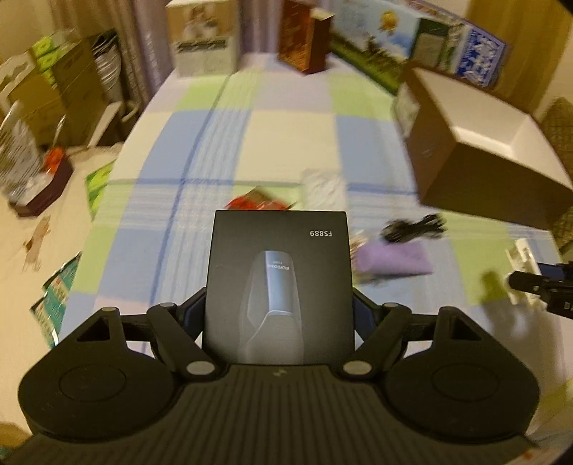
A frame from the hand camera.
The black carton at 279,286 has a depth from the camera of 127 mm.
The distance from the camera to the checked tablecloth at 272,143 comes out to 392 mm.
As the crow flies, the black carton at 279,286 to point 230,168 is 269 mm.
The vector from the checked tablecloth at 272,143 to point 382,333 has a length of 357 mm.
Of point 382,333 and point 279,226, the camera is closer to point 382,333.
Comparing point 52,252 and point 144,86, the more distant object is point 144,86.
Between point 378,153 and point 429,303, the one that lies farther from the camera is point 378,153.
